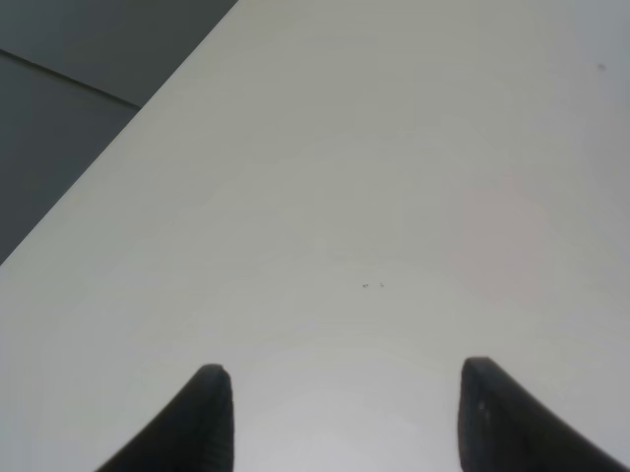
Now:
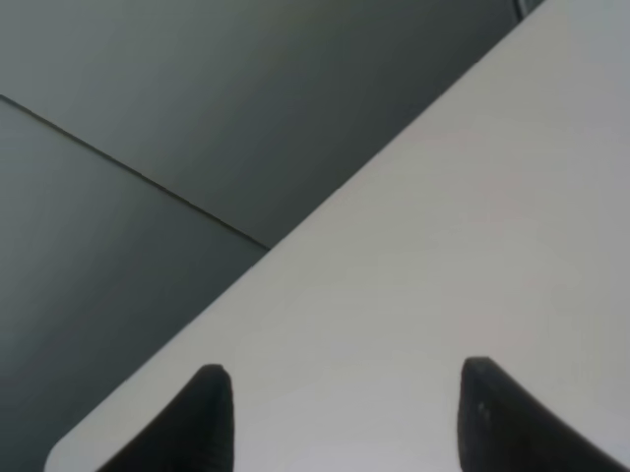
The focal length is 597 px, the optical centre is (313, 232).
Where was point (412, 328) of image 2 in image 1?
[333, 222]
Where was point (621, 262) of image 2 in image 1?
[598, 114]
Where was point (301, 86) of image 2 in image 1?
out of view
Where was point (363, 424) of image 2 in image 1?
[280, 343]
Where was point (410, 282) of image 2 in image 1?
[328, 162]
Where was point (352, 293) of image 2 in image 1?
[256, 182]
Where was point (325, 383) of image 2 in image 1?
[230, 296]
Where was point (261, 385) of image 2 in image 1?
[153, 305]
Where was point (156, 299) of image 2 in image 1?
[31, 199]
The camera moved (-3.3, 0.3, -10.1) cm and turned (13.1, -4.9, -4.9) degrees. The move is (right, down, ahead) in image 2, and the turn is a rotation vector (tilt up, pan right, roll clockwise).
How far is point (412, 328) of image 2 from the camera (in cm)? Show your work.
In image 1: (333, 222)
Lens distortion: small
With the camera's turn undone = (333, 222) rotated by (-13.1, 4.9, 4.9) degrees = (380, 365)
Shift in y = 365 - 328 = 37 px
Pixels from centre = 365 - 232 = 133 px
Depth = (focal length · move down - pixels from centre · move ahead) / shift = (597 · 0.3 - 133 · (-10.1)) / 37 = (179.1 - (-1343.3)) / 37 = 1522.4 / 37 = 41.1 cm
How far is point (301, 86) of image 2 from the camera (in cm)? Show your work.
In image 1: out of view, so can't triangulate
Depth by eye ≈ 52.8 cm
